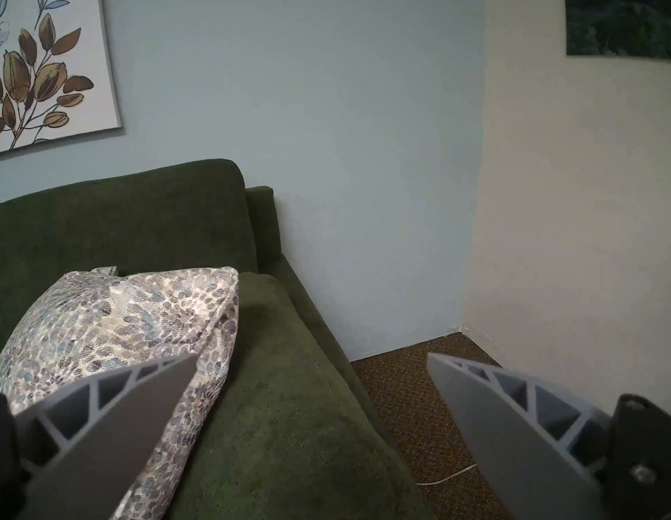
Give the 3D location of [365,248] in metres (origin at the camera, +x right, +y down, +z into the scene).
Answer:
(0.112, -0.043, 1.263)

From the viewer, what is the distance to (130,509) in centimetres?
23.7

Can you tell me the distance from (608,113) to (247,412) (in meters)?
1.07

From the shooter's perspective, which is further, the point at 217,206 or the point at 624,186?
the point at 624,186

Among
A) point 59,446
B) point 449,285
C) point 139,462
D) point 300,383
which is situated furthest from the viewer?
point 449,285

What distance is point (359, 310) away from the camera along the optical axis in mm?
1372

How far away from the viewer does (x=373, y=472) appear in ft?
0.79

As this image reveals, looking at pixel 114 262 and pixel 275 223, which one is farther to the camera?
pixel 275 223

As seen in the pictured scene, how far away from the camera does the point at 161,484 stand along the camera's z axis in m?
0.27

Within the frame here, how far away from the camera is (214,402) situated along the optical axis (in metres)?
0.35

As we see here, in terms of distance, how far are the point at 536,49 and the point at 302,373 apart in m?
1.16

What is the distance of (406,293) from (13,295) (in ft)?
4.19

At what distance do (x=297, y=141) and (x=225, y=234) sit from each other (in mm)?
486

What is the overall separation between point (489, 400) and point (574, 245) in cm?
113.2

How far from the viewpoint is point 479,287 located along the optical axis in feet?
4.69

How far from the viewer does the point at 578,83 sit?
840mm

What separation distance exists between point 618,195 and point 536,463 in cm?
105.5

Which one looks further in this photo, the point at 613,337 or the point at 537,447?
the point at 613,337

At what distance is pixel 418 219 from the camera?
1.29m

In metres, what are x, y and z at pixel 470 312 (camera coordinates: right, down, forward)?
(0.614, 0.235, 1.521)

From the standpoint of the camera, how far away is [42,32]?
651 millimetres

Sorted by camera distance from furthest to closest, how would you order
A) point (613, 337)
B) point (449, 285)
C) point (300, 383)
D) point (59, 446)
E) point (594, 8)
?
point (449, 285) → point (613, 337) → point (594, 8) → point (300, 383) → point (59, 446)

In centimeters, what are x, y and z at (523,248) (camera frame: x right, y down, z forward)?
(66.4, -4.2, 116.7)
